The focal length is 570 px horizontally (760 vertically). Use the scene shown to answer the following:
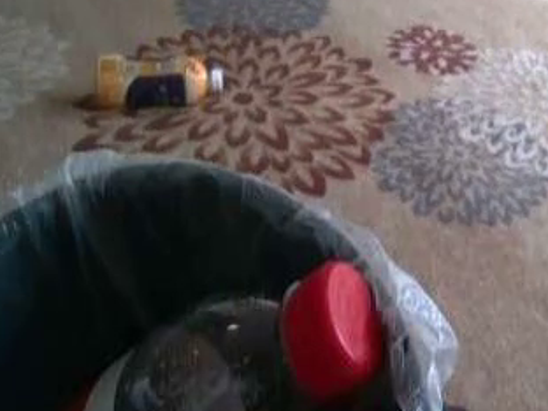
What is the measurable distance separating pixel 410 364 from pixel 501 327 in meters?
0.583

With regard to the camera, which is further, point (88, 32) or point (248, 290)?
point (88, 32)

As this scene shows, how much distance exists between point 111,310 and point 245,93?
0.895 m

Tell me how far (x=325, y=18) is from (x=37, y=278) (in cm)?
120.5

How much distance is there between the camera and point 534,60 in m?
1.205

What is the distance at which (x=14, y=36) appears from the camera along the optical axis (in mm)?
1314

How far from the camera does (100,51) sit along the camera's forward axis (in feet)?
4.131

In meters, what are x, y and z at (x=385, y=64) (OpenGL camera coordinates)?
(0.240, 0.225, -1.203)

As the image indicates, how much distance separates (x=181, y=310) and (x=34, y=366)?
59 millimetres

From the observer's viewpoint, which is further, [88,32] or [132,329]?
[88,32]

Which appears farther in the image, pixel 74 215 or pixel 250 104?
pixel 250 104

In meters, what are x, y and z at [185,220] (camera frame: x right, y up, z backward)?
(-0.033, -0.005, -0.237)

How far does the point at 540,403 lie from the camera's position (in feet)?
1.988

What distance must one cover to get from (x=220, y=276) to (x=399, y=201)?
67.5 cm

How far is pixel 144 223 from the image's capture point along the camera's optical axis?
241 mm

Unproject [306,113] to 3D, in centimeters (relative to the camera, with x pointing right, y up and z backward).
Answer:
(6.6, 12.7, -107.1)

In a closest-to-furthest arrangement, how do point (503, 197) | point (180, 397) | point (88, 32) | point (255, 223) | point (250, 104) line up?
point (180, 397), point (255, 223), point (503, 197), point (250, 104), point (88, 32)

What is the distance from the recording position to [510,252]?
784 mm

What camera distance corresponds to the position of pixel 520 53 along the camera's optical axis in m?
1.237

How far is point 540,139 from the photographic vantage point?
0.984m

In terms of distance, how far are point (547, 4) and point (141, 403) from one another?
1530 mm

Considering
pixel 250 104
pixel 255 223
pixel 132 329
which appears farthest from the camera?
pixel 250 104

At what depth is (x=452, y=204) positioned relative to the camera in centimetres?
86.4
